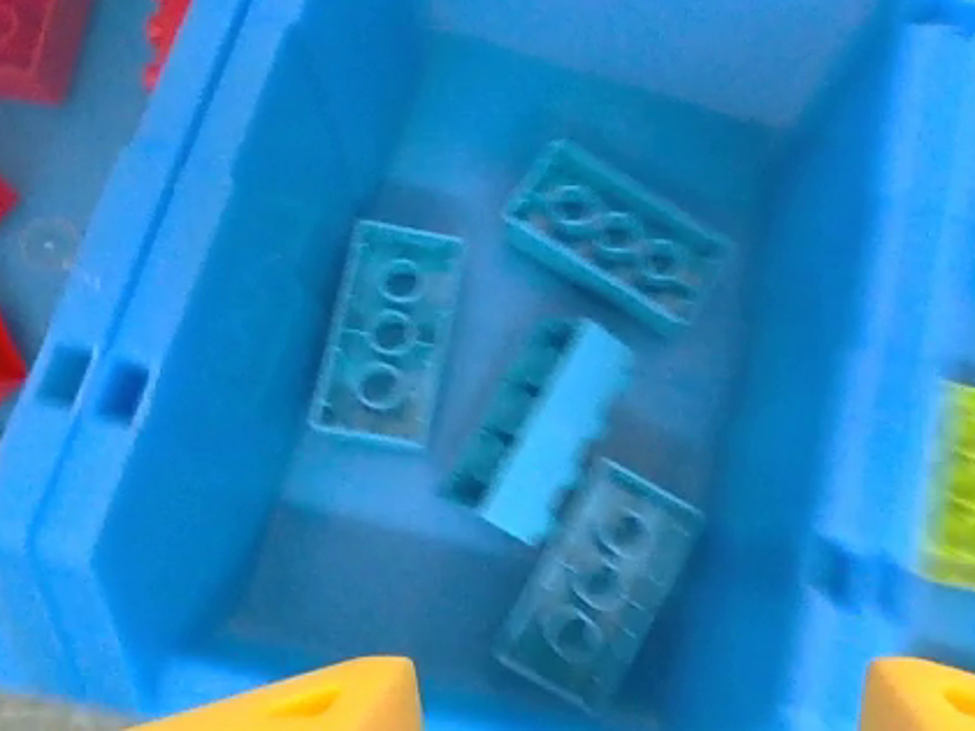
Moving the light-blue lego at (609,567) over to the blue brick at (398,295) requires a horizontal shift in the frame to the left.
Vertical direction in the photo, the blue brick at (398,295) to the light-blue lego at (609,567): down.
